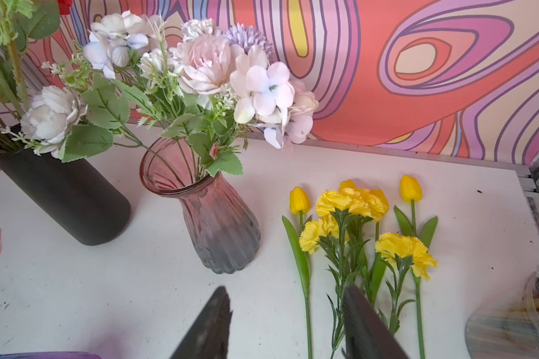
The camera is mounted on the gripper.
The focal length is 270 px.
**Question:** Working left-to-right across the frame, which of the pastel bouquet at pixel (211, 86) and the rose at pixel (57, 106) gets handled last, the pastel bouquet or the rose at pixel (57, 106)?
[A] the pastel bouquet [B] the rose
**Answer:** A

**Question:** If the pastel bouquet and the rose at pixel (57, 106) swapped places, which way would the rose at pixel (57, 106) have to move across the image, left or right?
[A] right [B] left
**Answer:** A

